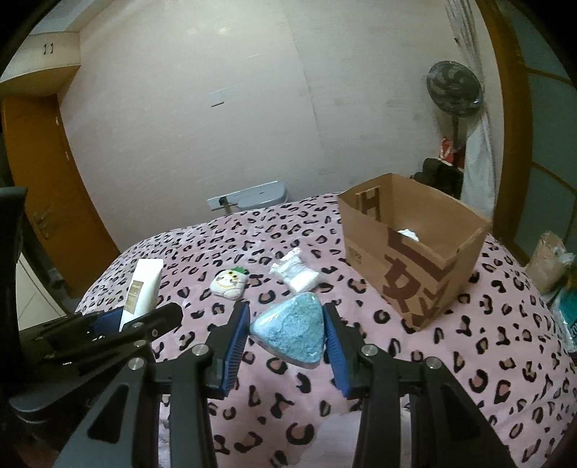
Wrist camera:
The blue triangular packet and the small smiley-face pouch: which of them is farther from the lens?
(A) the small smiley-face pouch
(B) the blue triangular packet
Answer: (A) the small smiley-face pouch
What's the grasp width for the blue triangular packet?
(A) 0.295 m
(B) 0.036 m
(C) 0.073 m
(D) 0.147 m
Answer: (B) 0.036 m
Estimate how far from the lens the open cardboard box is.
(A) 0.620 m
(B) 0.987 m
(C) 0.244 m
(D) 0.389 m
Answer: (C) 0.244 m
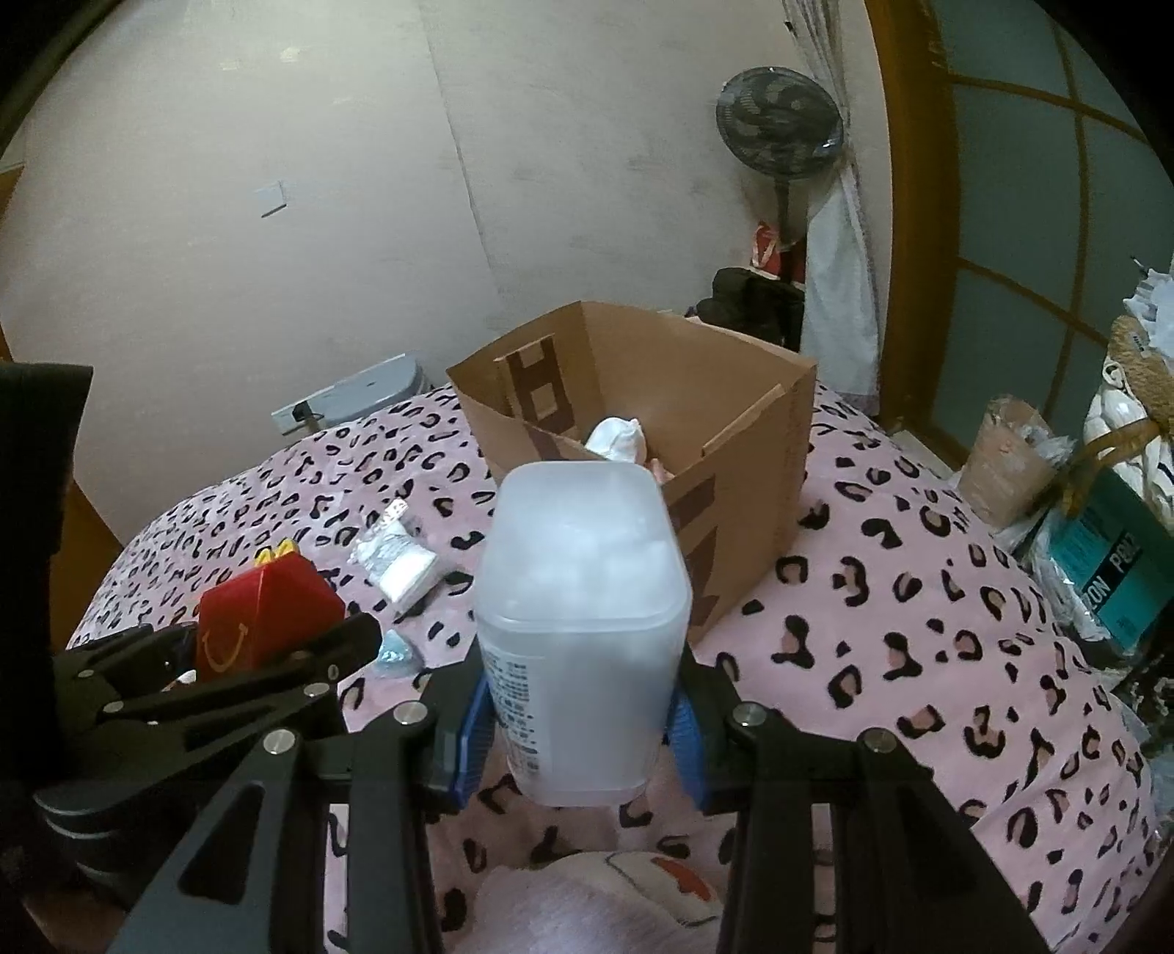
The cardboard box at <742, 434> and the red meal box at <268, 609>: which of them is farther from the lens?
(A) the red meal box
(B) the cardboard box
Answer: (B) the cardboard box
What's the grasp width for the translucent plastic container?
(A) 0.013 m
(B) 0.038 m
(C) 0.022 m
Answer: (B) 0.038 m
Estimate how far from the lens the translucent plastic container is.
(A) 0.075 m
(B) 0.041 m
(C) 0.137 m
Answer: (A) 0.075 m
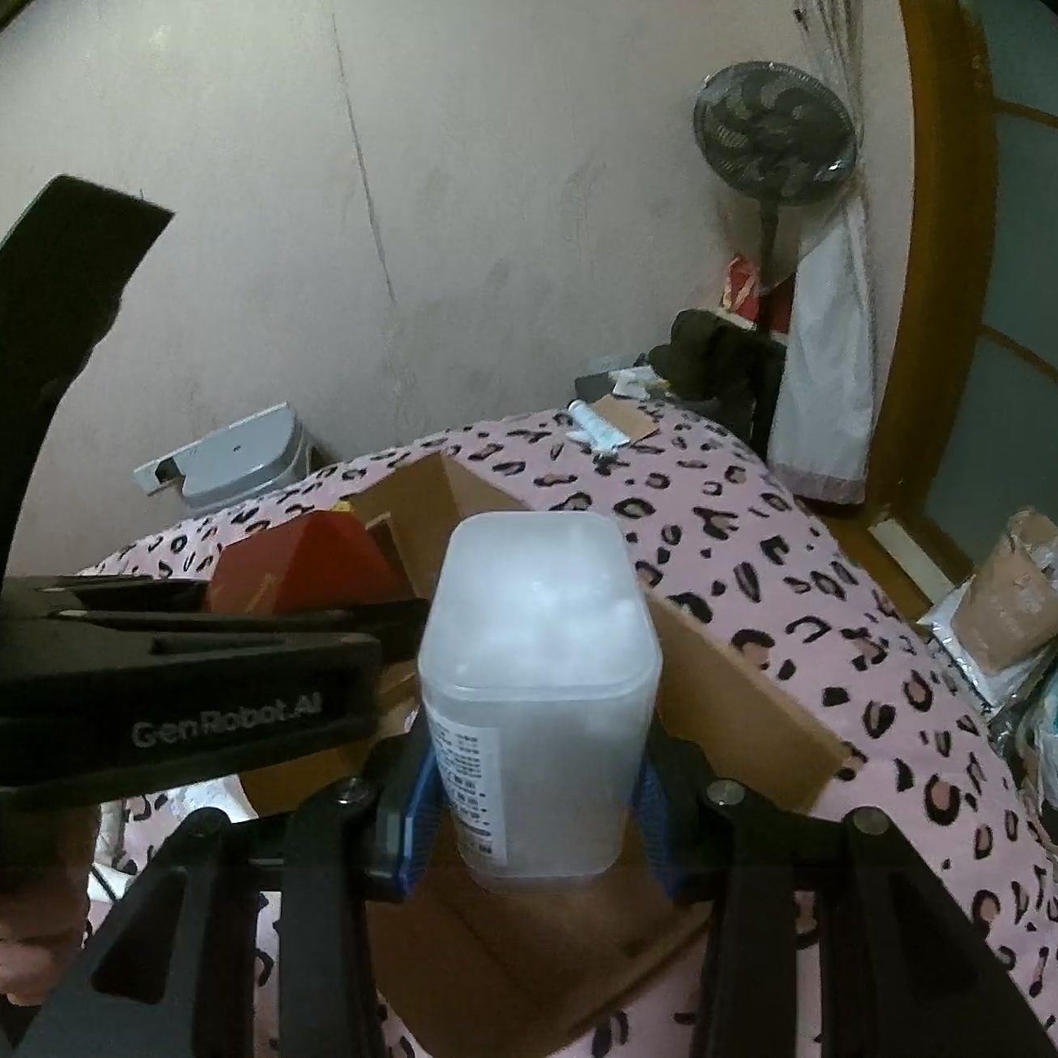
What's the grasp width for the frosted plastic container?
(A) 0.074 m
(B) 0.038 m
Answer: (B) 0.038 m
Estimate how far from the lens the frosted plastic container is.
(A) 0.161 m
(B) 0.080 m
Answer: (B) 0.080 m
